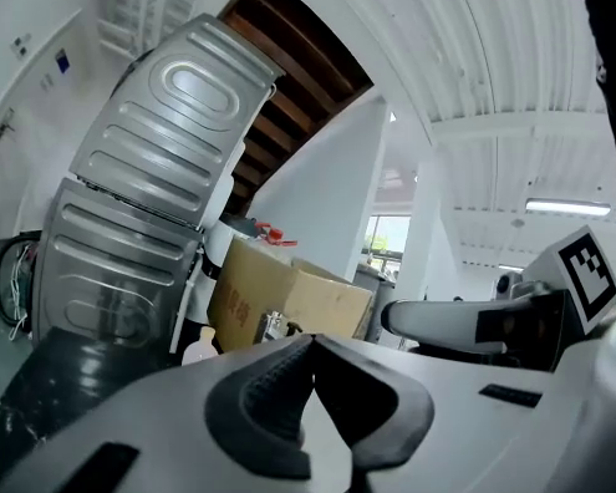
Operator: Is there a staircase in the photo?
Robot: Yes, there is.
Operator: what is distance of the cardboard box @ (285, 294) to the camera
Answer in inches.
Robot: Roughly 21.5 inches.
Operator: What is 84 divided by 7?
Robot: It's 12.
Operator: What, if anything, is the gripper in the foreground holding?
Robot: Nothing that can be seen.
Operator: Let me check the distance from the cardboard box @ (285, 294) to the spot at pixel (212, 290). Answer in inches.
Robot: Estimated: 35.9 inches.
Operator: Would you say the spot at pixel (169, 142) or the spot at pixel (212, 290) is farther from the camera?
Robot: The spot at pixel (212, 290) is the more distant one.
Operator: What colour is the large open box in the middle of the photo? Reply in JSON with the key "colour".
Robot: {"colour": "brown"}
